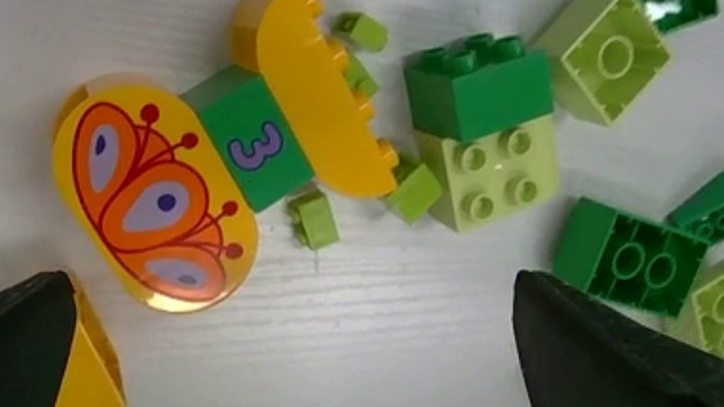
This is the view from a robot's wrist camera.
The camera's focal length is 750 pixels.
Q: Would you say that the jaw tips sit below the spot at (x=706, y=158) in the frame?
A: Yes.
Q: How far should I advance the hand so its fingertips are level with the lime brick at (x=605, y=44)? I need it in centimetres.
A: 10.2 centimeters.
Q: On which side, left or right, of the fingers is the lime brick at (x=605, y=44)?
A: Right.
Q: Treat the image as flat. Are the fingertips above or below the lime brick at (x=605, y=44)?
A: Below.
